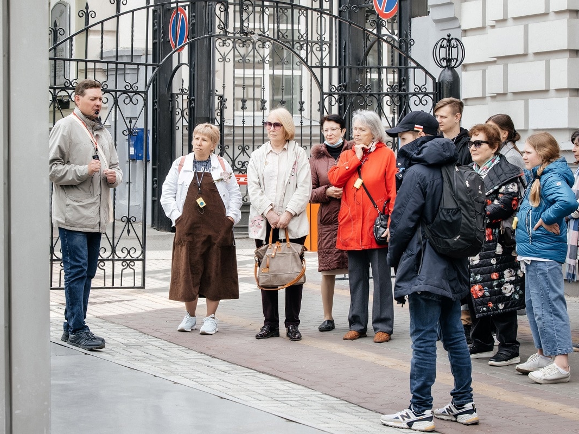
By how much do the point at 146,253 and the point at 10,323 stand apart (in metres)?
17.1

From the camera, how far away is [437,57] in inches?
750

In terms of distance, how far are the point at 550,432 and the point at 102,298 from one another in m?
8.61

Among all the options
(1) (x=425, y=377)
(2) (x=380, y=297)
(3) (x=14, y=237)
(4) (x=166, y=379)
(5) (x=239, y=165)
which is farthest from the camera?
(5) (x=239, y=165)

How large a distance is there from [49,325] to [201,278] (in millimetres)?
6086

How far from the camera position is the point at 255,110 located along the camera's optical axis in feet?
103

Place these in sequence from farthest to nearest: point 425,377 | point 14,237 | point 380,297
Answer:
point 380,297
point 425,377
point 14,237

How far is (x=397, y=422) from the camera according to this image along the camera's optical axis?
26.9ft

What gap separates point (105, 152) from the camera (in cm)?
1164

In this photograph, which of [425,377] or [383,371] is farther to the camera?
[383,371]

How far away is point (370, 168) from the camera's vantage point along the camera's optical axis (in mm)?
12143

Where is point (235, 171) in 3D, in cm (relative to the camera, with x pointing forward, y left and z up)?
(2654, 100, 85)

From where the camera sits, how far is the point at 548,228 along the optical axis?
9.80 metres

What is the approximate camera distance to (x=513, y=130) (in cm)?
1124

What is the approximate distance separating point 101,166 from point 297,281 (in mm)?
1983

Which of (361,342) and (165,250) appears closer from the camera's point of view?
(361,342)

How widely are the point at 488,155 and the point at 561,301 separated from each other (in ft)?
4.30

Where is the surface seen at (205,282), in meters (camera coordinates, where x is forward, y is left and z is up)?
(12.62, 0.73, -0.57)

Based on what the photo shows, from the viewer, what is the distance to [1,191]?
6.15m

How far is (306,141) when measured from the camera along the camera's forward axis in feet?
99.2

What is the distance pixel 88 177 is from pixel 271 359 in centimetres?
199

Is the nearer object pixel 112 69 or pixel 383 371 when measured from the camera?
pixel 383 371

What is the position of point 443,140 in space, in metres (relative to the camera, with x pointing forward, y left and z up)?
(8.36, -0.89, 0.45)
